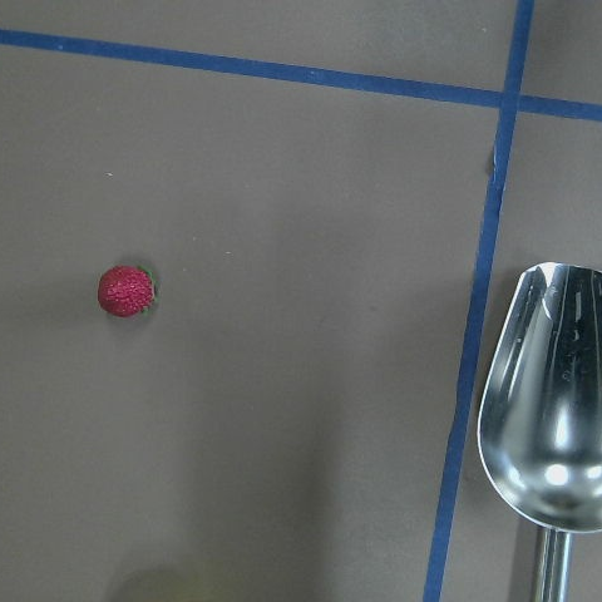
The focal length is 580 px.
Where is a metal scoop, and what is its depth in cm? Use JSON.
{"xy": [571, 414], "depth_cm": 32.3}
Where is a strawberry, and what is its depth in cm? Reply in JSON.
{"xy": [127, 294], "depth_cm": 34.1}
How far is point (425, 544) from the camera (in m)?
0.35
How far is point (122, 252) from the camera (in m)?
0.37
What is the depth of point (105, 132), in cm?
36.7
